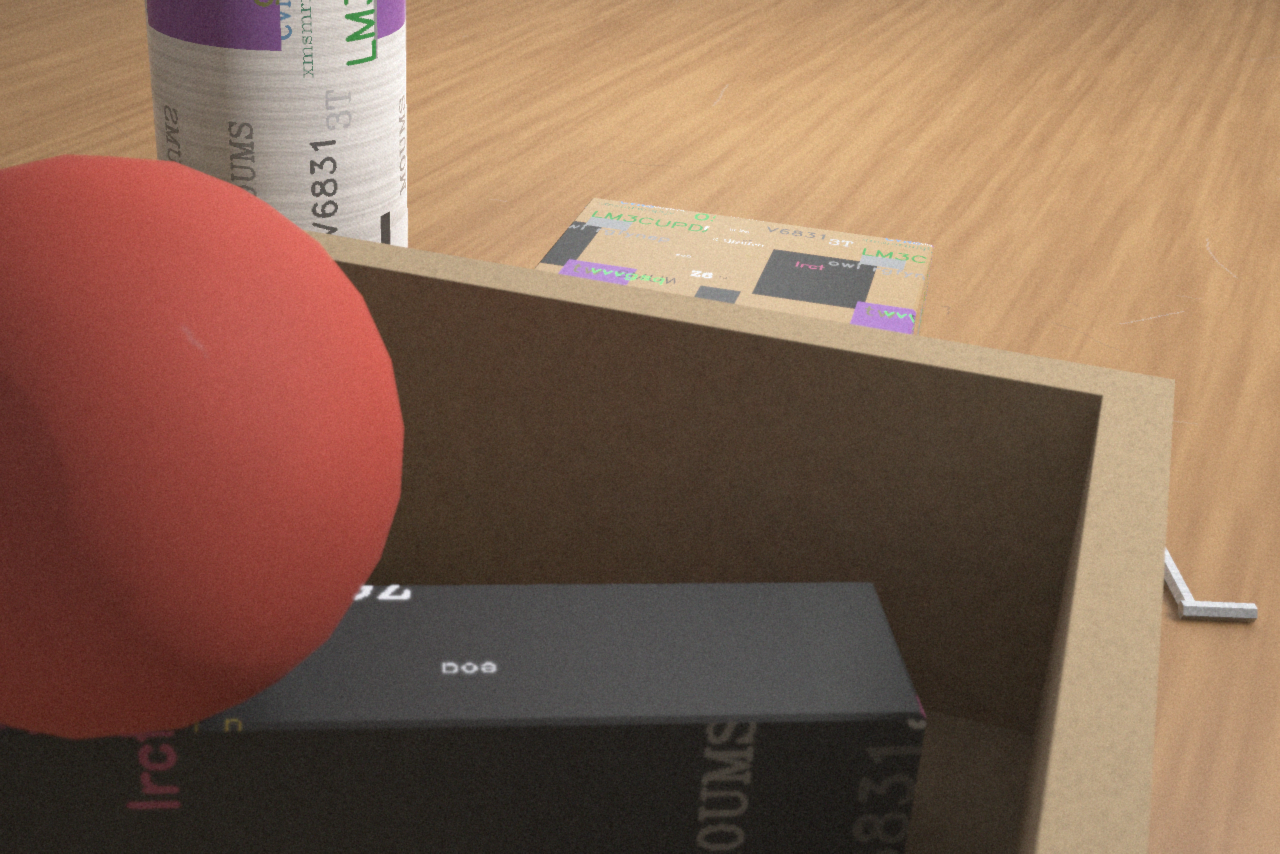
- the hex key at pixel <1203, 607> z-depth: 36.1 centimetres
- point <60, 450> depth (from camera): 18.9 centimetres
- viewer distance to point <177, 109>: 44.8 centimetres
